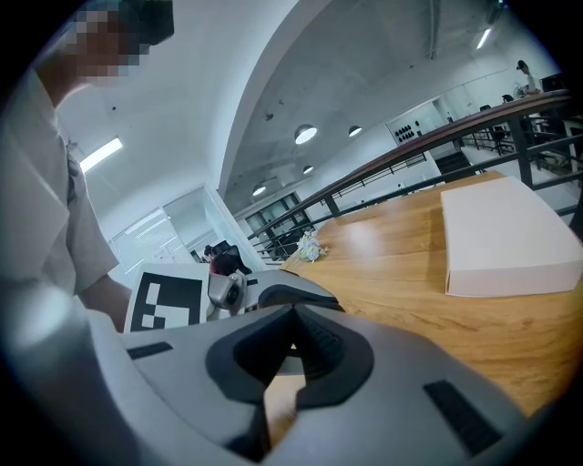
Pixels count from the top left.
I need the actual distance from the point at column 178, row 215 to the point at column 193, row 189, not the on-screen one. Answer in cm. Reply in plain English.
Straight-line distance, the point at column 178, row 215 to the point at column 193, row 189: 69.6 cm.
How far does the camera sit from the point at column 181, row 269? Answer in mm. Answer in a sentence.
The estimated depth of the point at column 181, row 269 from the camera is 98 mm.
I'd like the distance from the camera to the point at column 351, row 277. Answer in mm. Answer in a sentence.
From the lens, the point at column 351, row 277 is about 338 mm away.
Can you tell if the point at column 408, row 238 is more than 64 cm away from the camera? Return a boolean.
false
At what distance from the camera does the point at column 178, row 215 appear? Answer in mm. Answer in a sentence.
The range from the camera to the point at column 178, row 215 is 2366 mm.
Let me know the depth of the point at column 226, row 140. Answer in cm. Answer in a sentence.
From the lens, the point at column 226, row 140 is about 140.0 cm away.
